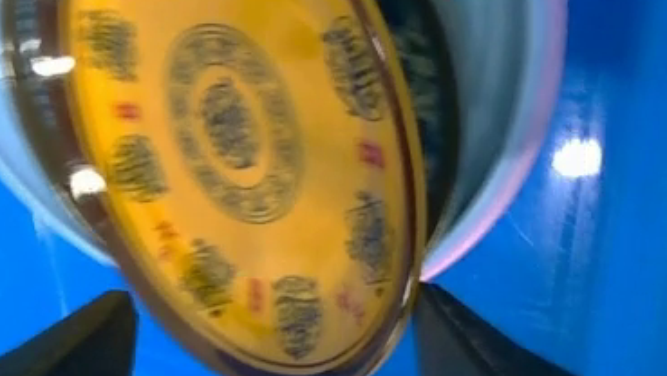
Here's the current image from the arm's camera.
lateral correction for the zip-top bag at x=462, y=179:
not found
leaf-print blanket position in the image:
not in the image
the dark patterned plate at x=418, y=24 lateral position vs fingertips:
right 1.3 inches
